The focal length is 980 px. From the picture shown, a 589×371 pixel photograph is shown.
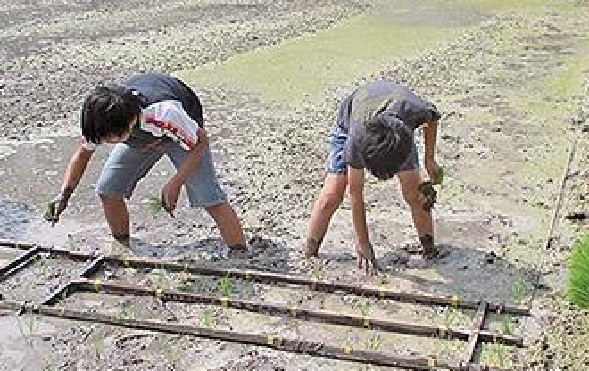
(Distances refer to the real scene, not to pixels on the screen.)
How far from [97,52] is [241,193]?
20.9 feet

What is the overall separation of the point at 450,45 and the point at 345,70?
230cm

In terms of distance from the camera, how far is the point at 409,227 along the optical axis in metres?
5.81

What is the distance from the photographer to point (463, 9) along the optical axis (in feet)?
53.8

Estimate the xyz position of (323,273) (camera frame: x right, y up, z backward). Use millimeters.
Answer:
(152, -461, -5090)

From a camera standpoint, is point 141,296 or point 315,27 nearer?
point 141,296

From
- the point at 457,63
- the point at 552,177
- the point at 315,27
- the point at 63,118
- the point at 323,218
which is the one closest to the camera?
the point at 323,218

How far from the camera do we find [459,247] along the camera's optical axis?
5.46 meters

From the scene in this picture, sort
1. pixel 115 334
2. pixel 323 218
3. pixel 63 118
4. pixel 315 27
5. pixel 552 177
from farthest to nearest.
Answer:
pixel 315 27, pixel 63 118, pixel 552 177, pixel 323 218, pixel 115 334

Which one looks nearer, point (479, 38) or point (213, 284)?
point (213, 284)

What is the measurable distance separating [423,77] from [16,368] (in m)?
7.01

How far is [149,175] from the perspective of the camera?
7092mm

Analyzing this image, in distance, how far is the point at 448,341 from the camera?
14.1ft

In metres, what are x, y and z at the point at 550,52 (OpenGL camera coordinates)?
(3.07, 1.60, -11.94)

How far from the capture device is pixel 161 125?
4.87 m

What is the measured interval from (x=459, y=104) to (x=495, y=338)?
16.6 ft

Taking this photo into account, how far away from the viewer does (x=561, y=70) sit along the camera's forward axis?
35.1 feet

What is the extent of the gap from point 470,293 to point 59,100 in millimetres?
5700

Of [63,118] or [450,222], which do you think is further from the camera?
[63,118]

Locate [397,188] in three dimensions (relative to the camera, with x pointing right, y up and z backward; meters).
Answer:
(0.68, -0.02, -6.55)

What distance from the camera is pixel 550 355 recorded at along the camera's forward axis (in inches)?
162

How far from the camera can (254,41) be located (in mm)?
12929

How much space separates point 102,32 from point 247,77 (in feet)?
14.2
